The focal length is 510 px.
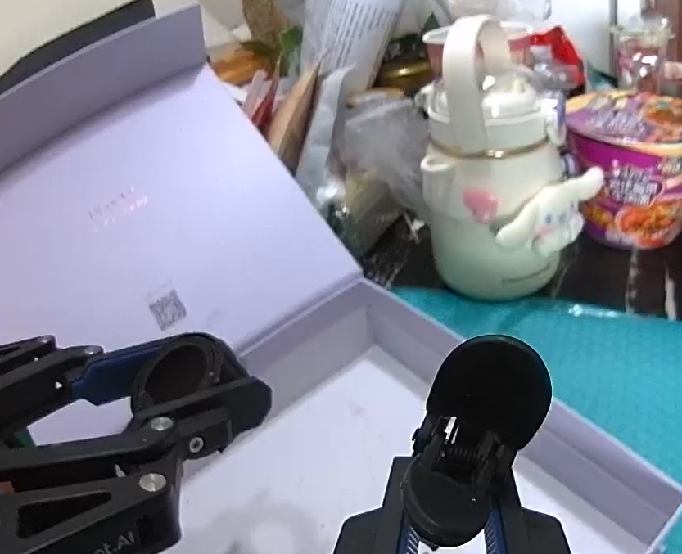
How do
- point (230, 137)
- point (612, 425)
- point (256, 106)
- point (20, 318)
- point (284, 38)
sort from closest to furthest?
point (612, 425) → point (20, 318) → point (230, 137) → point (256, 106) → point (284, 38)

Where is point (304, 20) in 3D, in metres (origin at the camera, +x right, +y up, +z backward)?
(-0.055, 0.297, -0.533)

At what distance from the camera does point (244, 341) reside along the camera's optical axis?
0.28 meters

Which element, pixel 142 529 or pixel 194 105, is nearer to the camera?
pixel 142 529

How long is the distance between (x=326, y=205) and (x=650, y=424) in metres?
0.27

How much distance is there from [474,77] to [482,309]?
0.511ft

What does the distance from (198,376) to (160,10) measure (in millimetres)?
546

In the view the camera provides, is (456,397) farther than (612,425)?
No

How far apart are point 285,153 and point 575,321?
0.26 metres

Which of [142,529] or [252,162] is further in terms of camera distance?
[252,162]

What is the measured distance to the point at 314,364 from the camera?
308 mm

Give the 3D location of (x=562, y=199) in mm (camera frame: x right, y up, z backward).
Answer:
(135, 51, -288)

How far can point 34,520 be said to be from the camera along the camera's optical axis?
0.09 meters

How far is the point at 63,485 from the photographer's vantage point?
0.11m

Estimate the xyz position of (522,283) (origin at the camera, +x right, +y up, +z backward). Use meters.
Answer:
(0.124, -0.003, -0.331)

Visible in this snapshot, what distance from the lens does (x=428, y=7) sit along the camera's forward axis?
49.2cm

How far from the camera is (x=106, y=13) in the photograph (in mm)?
344

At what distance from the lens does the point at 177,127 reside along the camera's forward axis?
337 mm

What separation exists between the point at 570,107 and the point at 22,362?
1.373 ft

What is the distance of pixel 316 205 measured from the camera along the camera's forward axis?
1.251 ft

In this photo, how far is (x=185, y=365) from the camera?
189 millimetres

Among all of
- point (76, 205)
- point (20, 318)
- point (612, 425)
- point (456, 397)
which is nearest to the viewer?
point (456, 397)

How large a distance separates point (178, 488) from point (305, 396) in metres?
0.20
